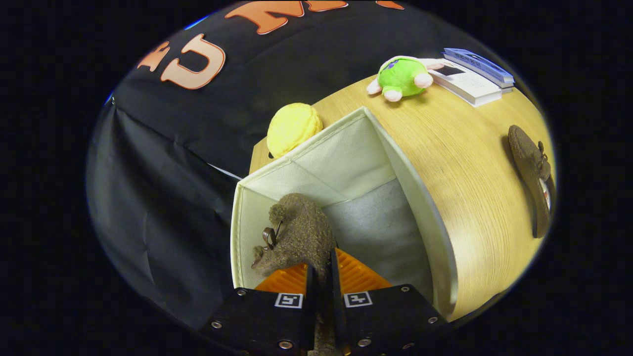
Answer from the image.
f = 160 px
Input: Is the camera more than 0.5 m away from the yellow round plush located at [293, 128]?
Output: No
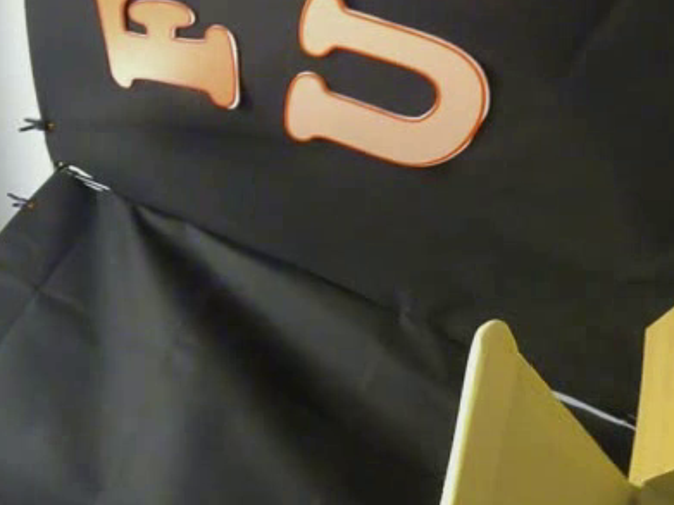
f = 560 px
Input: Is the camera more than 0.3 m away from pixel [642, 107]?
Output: Yes
